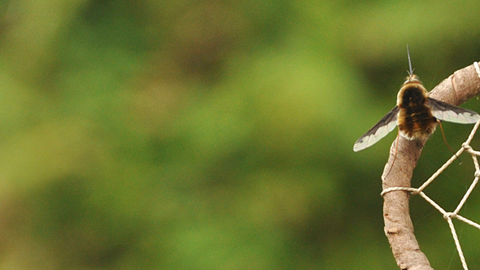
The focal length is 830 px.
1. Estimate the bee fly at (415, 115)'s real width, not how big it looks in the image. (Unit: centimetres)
2.3 cm
